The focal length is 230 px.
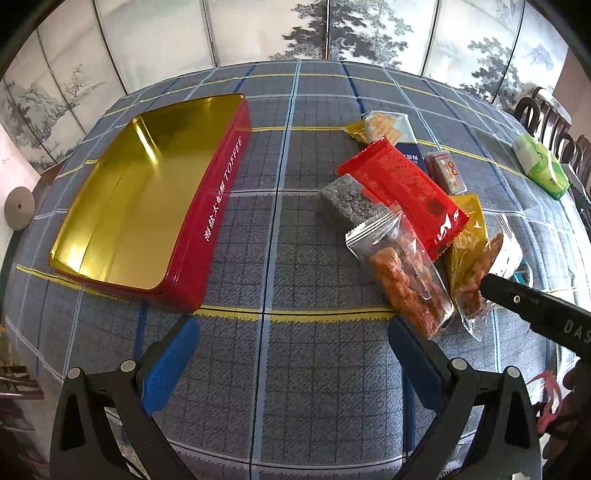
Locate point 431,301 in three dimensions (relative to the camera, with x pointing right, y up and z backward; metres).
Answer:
(0.094, -0.035, -0.133)

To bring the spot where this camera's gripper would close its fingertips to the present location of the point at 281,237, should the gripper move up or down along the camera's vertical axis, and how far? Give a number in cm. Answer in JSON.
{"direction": "up", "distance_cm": 4.6}

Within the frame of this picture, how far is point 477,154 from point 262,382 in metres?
0.40

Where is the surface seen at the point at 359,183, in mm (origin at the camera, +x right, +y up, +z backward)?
(53, 55, -174)

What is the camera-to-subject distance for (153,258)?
0.581 ft

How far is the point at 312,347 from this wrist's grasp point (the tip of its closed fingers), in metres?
0.03

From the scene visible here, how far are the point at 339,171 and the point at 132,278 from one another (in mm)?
211

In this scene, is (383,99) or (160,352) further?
(383,99)

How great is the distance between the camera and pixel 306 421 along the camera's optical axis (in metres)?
0.12

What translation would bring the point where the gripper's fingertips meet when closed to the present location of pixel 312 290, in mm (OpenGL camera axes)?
(13, 7, -31)

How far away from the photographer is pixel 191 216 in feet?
0.45

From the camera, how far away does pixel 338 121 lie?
0.849 feet

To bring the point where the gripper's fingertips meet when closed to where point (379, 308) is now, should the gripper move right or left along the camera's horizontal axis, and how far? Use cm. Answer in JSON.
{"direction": "right", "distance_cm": 6.1}

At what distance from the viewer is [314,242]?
0.586 ft

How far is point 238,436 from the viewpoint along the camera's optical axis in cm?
11.1

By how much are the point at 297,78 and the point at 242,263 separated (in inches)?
14.93

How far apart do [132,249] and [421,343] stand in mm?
238

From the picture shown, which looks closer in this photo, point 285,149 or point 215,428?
point 215,428

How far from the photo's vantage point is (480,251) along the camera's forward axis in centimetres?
14.9

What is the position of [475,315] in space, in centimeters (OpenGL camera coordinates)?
(14.3, -5.1, -13.2)

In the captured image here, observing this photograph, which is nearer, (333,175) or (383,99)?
(333,175)

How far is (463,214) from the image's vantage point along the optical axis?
0.491 feet

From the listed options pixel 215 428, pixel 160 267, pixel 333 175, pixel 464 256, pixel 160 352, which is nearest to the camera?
pixel 160 352

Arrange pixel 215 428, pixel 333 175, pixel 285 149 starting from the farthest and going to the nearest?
1. pixel 285 149
2. pixel 333 175
3. pixel 215 428

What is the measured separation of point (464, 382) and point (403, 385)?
3.51 inches

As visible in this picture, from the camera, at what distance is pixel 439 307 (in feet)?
0.43

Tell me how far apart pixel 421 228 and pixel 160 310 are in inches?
8.45
